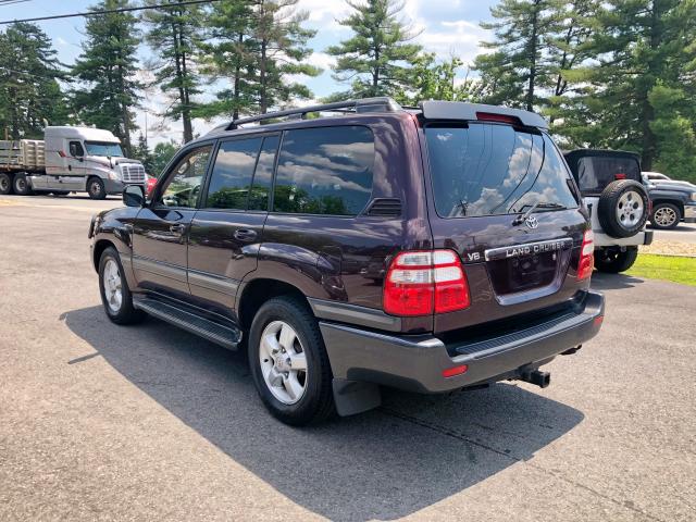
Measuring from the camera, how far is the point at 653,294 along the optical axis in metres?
7.09

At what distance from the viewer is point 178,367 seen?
438 centimetres

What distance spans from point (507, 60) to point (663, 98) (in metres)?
12.3

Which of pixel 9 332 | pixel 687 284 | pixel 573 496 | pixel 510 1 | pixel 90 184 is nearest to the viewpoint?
pixel 573 496

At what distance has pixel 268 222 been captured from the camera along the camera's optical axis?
3523mm

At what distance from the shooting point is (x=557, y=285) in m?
3.38

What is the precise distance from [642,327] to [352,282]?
4.06m

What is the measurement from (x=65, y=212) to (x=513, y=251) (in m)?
18.2

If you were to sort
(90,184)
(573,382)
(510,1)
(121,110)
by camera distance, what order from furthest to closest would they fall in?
(121,110), (510,1), (90,184), (573,382)

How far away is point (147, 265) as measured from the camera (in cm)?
487

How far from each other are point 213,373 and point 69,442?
127cm

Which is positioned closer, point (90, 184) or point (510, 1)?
point (90, 184)

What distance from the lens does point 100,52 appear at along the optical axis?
162 feet

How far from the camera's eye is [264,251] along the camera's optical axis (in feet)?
11.3

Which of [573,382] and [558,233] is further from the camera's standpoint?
[573,382]

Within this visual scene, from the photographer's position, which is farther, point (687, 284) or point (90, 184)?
point (90, 184)

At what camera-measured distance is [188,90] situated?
4506 centimetres

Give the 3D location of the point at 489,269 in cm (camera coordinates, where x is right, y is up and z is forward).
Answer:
(78, -4, 295)

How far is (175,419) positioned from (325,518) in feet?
4.61

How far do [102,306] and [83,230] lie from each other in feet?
26.7

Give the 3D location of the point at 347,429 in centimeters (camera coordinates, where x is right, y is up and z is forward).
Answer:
(0, -106, 337)

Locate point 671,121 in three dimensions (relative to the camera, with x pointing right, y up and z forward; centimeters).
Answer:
(1717, 741, 2844)

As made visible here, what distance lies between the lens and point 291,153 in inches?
141
